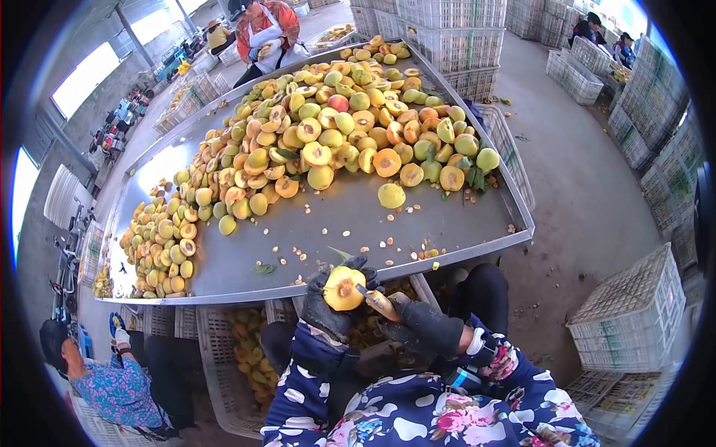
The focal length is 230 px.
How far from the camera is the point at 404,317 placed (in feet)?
0.948

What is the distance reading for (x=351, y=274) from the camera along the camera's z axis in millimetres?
339

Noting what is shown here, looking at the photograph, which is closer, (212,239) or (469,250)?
(469,250)

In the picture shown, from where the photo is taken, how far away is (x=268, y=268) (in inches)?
20.98

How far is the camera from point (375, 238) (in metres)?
0.518

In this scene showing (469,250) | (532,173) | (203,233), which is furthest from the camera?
(532,173)

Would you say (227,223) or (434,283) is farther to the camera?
(434,283)

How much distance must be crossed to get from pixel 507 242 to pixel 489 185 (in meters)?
0.173

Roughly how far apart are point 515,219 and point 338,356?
1.553 ft

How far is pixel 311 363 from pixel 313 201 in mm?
412

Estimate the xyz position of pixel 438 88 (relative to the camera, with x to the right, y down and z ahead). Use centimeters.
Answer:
(27.8, -48.9, 71.4)

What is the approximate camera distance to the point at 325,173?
1.889ft

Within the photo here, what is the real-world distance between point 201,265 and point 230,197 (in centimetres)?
24.9

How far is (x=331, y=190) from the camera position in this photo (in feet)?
1.996

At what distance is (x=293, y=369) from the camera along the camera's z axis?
279mm

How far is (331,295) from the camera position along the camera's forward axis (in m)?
0.323

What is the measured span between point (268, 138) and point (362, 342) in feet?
2.300

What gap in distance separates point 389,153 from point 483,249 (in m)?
0.318

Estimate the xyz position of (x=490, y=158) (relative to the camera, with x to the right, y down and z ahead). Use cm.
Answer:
(29.8, -14.7, 46.7)

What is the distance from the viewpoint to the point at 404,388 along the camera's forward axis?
337mm

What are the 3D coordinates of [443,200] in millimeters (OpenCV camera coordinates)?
(194, -49, 527)

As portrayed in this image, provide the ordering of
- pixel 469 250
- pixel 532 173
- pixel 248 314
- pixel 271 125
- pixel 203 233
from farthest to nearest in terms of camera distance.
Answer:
1. pixel 532 173
2. pixel 248 314
3. pixel 203 233
4. pixel 271 125
5. pixel 469 250
